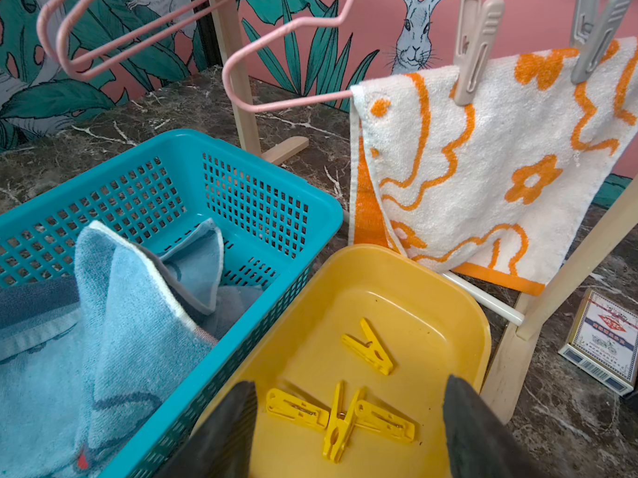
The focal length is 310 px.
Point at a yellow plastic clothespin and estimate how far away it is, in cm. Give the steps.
Location: (289, 407)
Edge pixels: (265, 398), (327, 422)
Size in the image = sqrt((327 - 265)^2 + (422 - 398)^2) = 66 px
Actual size ≈ 5.6 cm
Distance from the camera = focal length * actual size / size in the image = 310 * 5.6 / 66 = 26.3 cm
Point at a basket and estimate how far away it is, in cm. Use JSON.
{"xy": [183, 178], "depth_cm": 40.9}
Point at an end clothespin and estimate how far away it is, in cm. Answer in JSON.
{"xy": [590, 34], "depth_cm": 20.3}
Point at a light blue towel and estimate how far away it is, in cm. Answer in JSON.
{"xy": [31, 393], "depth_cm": 25.7}
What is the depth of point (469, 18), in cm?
19.8
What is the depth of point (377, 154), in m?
0.228
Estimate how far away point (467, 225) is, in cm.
29.2
